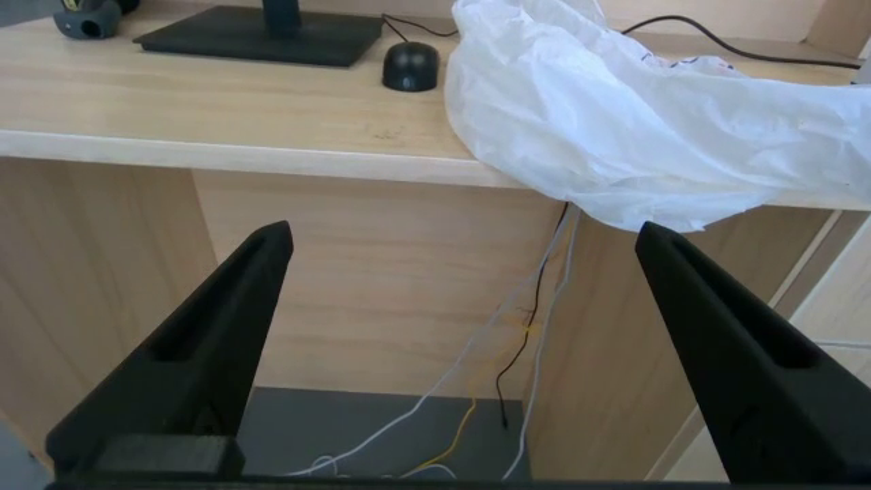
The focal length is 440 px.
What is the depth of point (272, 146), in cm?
30.5
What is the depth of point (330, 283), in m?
0.95
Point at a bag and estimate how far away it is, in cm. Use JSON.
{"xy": [640, 123], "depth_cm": 22.4}
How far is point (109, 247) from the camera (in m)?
0.64
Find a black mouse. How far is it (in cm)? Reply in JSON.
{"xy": [413, 64], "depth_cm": 39.5}
